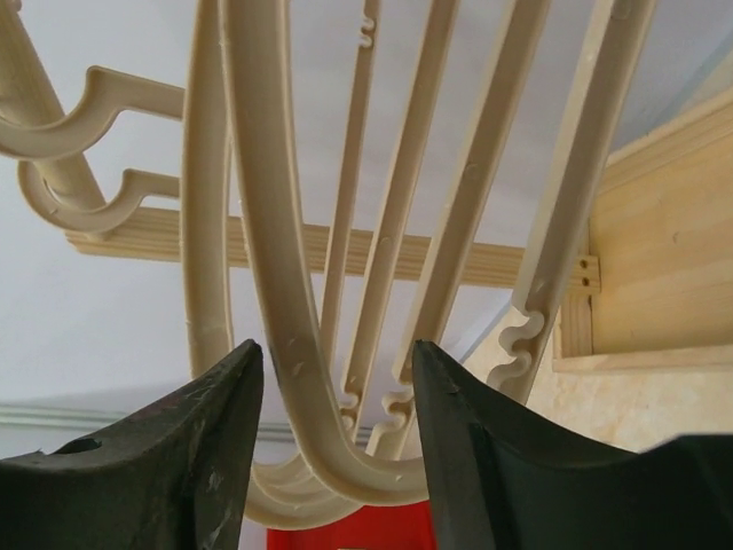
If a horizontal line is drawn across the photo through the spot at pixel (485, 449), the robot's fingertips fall above it.
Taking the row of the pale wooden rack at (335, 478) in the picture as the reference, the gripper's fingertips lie above it.
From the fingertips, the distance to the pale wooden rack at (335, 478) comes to 38mm.
